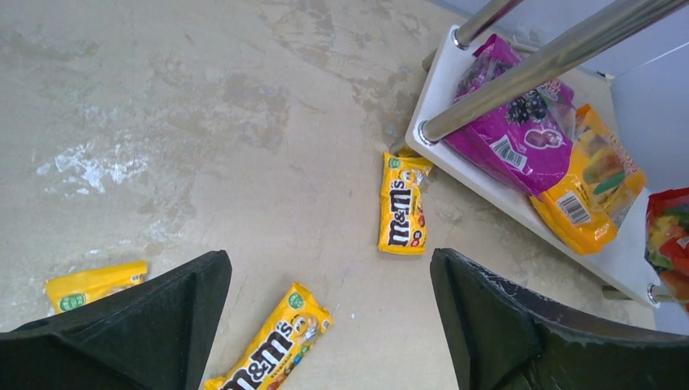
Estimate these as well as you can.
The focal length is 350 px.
Question: Which direction, left or right, would you tug the glossy purple grape-candy pouch to get it nearer the middle of the image?
Answer: left

Question: If I slice the image with a vertical cut through the gripper, which piece, right or left, would not contain the green round badge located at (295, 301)?
Answer: right

Question: Seen from the camera, to align the gripper with the glossy purple grape-candy pouch, should I move the glossy purple grape-candy pouch left or right?
Answer: left

Question: Explaining to a person looking back at the camera: is the green round badge on their left or right relative to the yellow packet located at (405, 170)?
Answer: right

